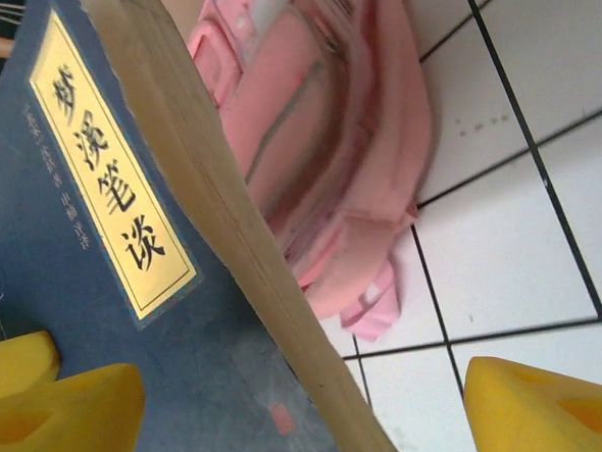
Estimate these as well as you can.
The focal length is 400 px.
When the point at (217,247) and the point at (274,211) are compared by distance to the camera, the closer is the point at (217,247).
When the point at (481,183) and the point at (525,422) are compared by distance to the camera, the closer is the point at (525,422).
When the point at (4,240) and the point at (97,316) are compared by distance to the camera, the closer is the point at (97,316).
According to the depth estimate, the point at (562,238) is 22.3 centimetres from the camera.
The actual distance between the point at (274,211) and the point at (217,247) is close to 26.3 centimetres.
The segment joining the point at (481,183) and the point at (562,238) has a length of 5.9 centimetres.
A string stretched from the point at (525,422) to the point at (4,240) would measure 17.9 centimetres.
